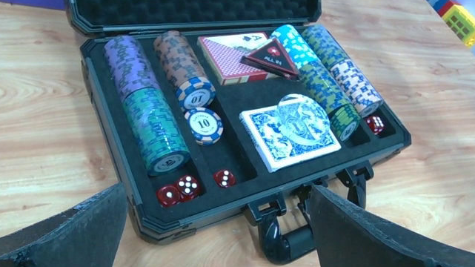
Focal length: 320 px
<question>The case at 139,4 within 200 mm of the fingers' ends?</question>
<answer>No</answer>
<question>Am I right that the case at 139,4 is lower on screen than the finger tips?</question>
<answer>No</answer>
